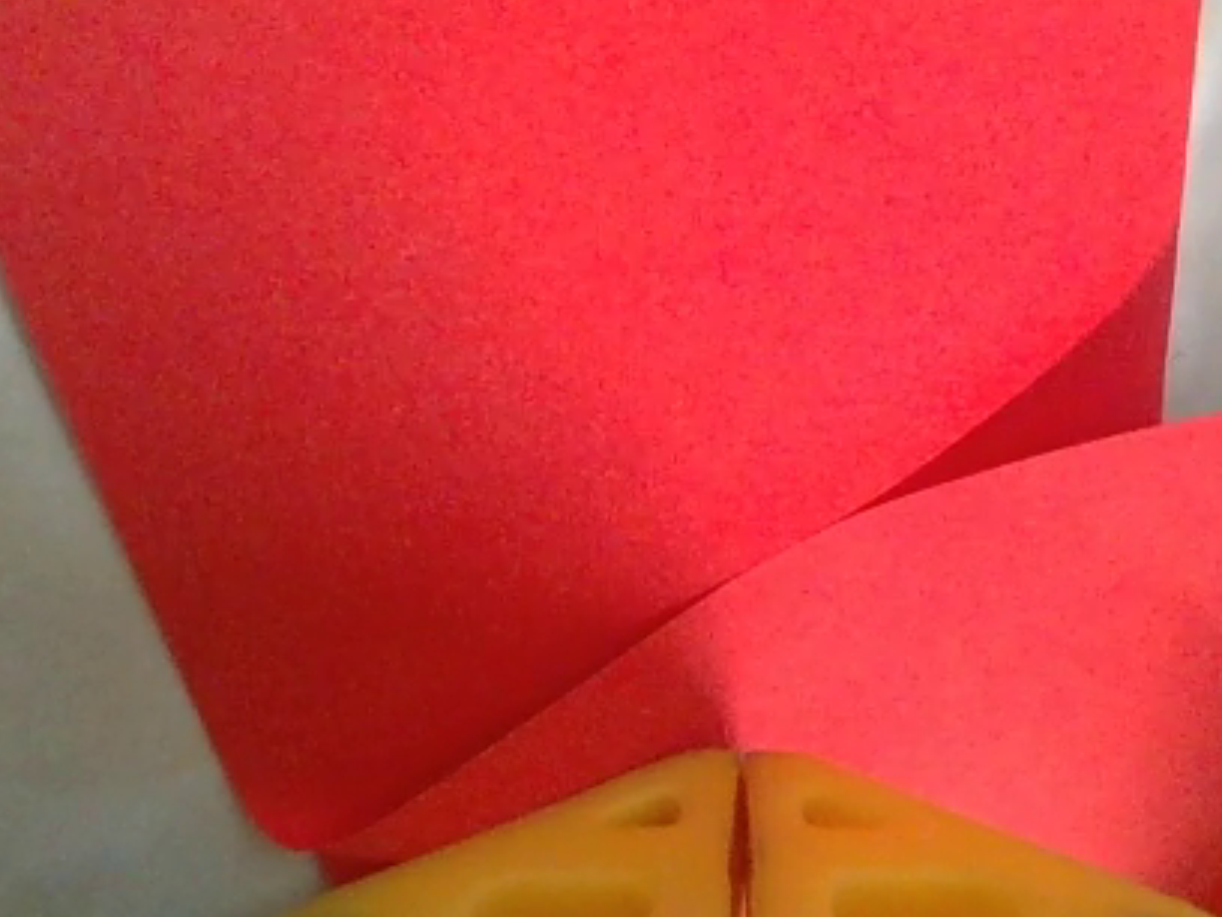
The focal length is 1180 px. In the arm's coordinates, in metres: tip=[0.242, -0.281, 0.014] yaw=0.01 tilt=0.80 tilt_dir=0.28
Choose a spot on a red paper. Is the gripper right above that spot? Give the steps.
Red paper: pixel (546, 112)
Where the gripper would land: (717, 795)
Error right in the picture ≈ -0.014 m
Error up in the picture ≈ 0.054 m
Picture right, in the arm's axes = (cos(yaw), sin(yaw)) = (cos(0.01), sin(0.01)) = (1.000, 0.010)
Picture up, in the arm's axes = (-sin(yaw), cos(yaw)) = (-0.010, 1.000)
Move = error right × picture right + error up × picture up = -0.014 × (1.000, 0.010) + 0.054 × (-0.010, 1.000) = (-0.015, 0.054) m
Goal = tip + move = (0.242, -0.281) + (-0.015, 0.054) = (0.227, -0.227) m
Length of the move = √((-0.015)² + 0.054²) = 0.056 m
Lined up (within 0.02 m)? 0.056 ≥ 0.02, so no
